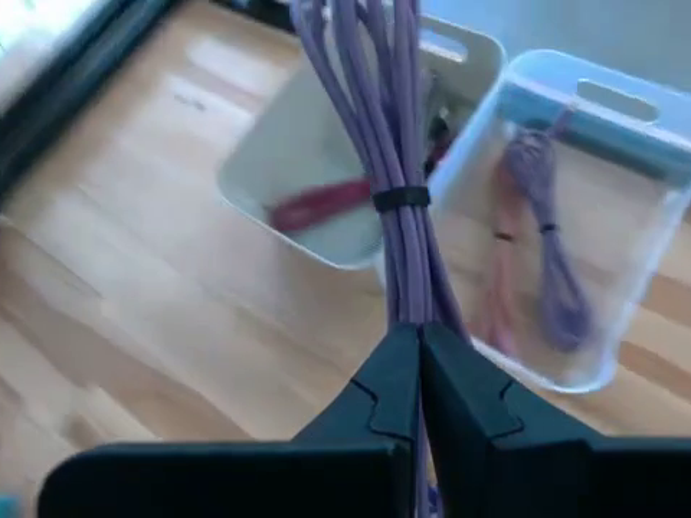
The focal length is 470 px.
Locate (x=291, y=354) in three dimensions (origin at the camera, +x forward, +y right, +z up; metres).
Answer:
(0.357, -0.040, -0.073)

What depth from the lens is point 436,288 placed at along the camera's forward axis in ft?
0.380

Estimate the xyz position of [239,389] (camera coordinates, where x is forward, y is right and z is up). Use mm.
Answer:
(358, -79, -99)

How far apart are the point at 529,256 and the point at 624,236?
2.73 inches

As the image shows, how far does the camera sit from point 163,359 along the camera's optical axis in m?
0.383

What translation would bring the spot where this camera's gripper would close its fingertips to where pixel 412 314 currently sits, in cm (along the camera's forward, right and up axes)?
(0.0, -0.3, 0.6)

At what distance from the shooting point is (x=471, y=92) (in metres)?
0.364

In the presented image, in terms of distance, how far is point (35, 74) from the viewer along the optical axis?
52.9cm

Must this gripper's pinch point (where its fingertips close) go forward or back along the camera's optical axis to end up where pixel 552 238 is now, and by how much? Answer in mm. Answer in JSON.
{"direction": "forward", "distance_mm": 207}

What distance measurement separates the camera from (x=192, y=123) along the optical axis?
0.466m

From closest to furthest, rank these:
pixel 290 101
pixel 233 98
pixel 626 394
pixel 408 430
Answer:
1. pixel 408 430
2. pixel 626 394
3. pixel 290 101
4. pixel 233 98

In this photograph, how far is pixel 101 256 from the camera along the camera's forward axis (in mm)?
435

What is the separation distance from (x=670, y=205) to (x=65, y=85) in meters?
0.584

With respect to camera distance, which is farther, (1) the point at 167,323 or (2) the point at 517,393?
(1) the point at 167,323

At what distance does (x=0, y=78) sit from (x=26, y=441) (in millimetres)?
405

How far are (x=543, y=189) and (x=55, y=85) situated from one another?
1.672ft

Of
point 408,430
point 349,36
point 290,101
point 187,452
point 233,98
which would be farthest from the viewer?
point 233,98

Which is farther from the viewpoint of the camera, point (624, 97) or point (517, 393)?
point (624, 97)

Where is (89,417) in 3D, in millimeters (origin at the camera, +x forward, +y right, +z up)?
(380, -201, -126)

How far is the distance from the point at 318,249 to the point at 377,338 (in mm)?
87

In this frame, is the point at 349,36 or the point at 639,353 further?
the point at 639,353

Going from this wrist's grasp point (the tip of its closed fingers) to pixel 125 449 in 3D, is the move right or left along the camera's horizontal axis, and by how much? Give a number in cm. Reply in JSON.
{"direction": "left", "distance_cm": 3.5}

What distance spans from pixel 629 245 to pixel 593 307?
0.054 m

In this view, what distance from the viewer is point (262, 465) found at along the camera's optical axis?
35 mm

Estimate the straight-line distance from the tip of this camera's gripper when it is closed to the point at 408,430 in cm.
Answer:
4.9

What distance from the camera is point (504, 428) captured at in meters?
0.059

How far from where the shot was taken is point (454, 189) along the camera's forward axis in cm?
33.7
